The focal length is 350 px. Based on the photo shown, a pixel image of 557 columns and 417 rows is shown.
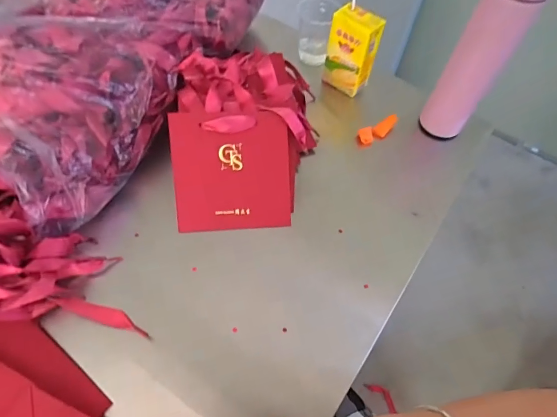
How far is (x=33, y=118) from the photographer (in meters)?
0.378

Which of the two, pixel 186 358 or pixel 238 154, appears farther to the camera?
pixel 186 358

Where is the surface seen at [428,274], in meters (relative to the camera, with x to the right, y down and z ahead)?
(0.522, 0.233, 1.186)

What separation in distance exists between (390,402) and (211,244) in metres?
0.739

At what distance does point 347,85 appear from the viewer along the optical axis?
57.2 cm

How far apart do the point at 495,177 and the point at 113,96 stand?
5.075 ft

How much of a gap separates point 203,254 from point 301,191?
315mm

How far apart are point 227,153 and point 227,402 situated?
2.313 feet

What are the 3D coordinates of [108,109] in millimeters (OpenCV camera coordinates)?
(-199, -115, 425)

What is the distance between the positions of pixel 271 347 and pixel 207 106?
698 millimetres

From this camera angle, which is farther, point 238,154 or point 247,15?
point 247,15

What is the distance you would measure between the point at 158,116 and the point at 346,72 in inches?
11.45

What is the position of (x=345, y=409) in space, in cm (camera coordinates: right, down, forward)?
(9.3, 28.1, 45.8)

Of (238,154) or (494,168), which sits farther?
(494,168)

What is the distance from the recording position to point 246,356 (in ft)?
2.935

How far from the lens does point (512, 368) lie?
43.30 inches

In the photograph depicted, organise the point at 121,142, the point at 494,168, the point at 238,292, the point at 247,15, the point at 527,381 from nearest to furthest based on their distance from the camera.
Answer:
1. the point at 121,142
2. the point at 247,15
3. the point at 238,292
4. the point at 527,381
5. the point at 494,168

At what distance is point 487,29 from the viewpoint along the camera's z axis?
42.1 centimetres

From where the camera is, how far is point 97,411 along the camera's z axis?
0.303m

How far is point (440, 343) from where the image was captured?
3.769 ft

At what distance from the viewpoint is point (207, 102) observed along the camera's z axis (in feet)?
1.428

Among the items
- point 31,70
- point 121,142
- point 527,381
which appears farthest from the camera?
point 527,381

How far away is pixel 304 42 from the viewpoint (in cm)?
64.8
